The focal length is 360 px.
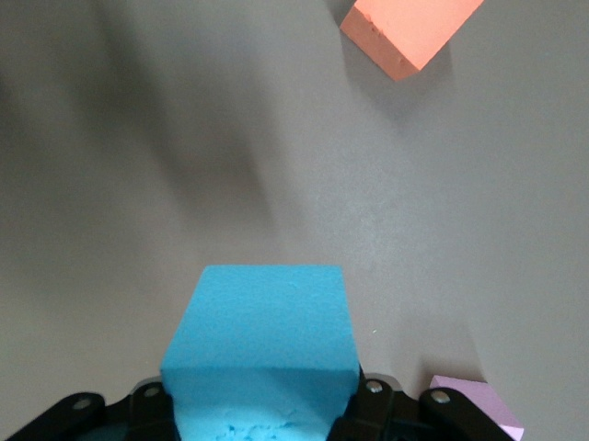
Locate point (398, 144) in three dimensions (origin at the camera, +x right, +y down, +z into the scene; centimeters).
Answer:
(8.6, -6.6, 30.2)

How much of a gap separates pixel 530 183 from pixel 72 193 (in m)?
0.401

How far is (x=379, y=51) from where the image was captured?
25.8 cm

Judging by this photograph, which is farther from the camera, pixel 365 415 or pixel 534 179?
pixel 534 179

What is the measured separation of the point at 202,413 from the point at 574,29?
0.372m

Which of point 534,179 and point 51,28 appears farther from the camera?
point 534,179

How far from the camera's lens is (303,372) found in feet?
0.343

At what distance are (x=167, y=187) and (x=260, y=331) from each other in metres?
0.223

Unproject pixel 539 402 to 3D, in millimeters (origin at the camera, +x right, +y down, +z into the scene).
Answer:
(253, 189, 367)

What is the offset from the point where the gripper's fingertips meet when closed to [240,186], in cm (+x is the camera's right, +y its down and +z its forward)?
(-3.7, -9.0, 14.4)

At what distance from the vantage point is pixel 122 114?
29.2cm

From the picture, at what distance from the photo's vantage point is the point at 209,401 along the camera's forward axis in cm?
10.8

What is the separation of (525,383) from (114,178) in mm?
444

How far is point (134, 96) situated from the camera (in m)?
0.289

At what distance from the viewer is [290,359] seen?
0.352ft

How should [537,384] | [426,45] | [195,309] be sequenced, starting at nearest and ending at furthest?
[195,309] < [426,45] < [537,384]

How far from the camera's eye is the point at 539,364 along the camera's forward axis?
0.356 metres

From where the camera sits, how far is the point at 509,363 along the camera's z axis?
35.5 centimetres

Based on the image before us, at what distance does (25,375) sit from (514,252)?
486 mm

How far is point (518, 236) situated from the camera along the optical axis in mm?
323

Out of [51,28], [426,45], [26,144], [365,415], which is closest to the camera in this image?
[365,415]

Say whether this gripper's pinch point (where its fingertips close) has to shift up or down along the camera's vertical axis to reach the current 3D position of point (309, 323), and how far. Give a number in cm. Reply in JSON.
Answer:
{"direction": "up", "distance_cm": 2.5}

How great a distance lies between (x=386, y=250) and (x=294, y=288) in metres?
0.200

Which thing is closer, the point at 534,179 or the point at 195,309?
the point at 195,309

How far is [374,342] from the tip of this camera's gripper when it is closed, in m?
0.211

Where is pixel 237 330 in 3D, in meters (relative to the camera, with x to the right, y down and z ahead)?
(-0.020, 0.036, 0.119)

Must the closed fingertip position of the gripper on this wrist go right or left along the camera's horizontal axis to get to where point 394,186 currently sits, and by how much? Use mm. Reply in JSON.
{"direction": "right", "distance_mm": 96}
